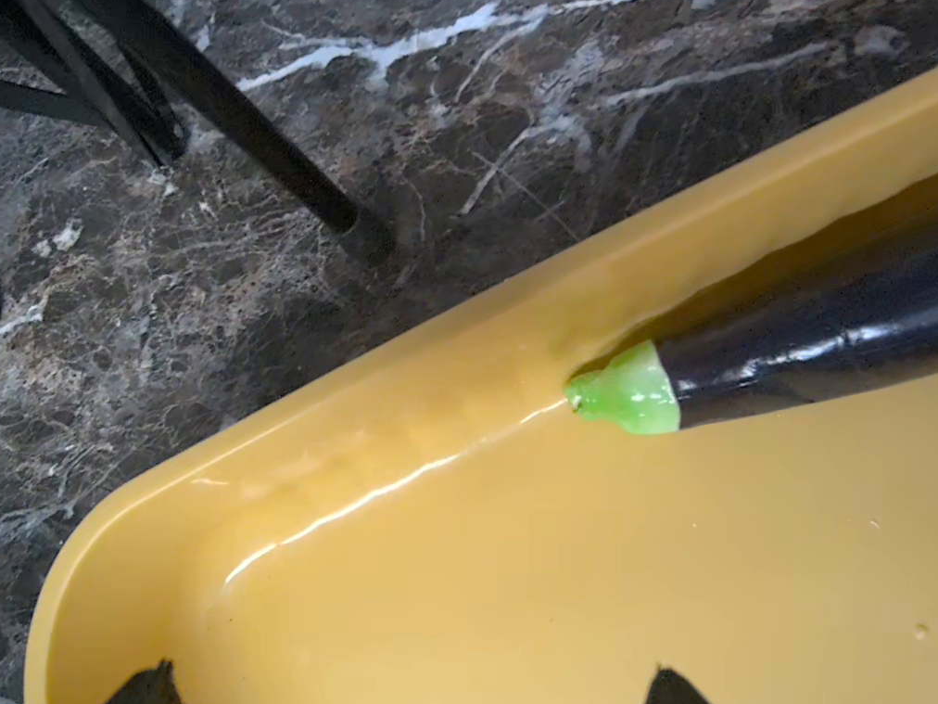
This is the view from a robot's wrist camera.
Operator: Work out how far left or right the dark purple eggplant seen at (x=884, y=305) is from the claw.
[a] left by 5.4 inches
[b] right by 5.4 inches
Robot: [b] right by 5.4 inches
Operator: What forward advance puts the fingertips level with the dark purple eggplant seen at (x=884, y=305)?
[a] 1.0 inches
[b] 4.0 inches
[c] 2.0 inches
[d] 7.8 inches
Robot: [b] 4.0 inches
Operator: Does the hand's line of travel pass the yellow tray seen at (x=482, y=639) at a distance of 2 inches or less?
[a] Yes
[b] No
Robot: [b] No
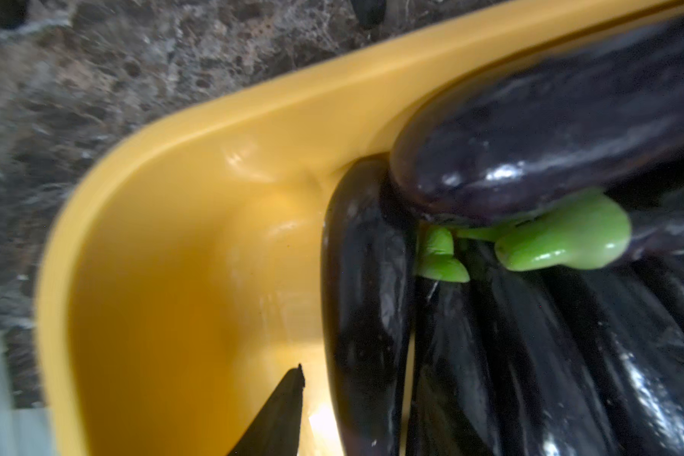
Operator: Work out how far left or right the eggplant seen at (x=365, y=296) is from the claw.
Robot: right by 0.1 inches
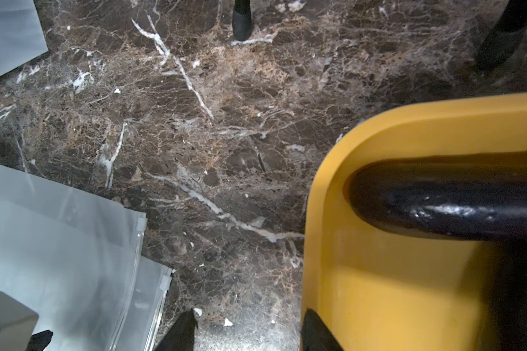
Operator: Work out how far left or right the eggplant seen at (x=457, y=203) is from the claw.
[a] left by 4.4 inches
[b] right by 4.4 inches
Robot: [b] right by 4.4 inches
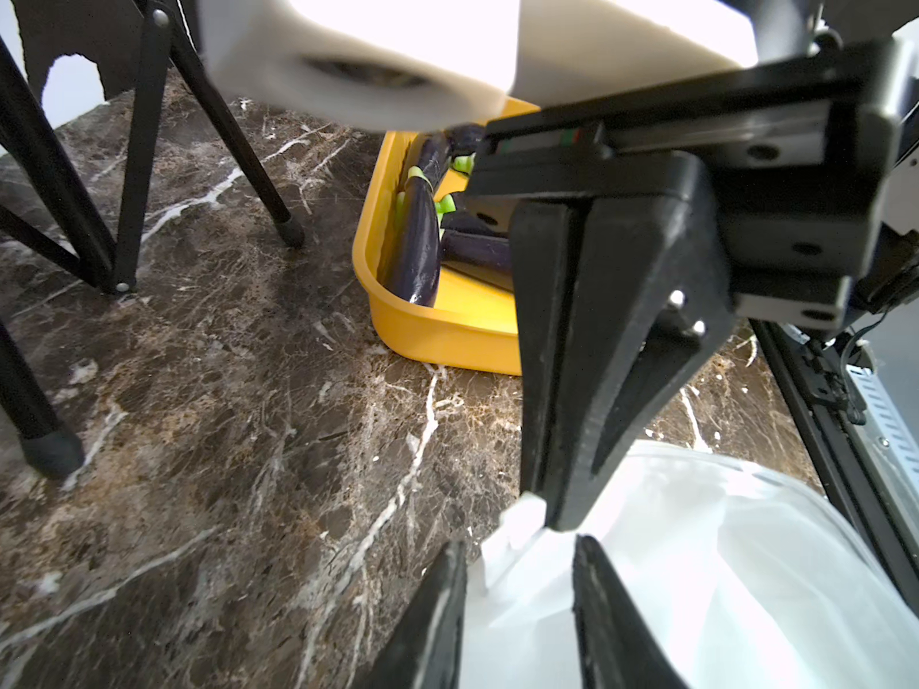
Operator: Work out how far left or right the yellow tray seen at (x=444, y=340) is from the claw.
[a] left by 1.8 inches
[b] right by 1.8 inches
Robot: [a] left by 1.8 inches
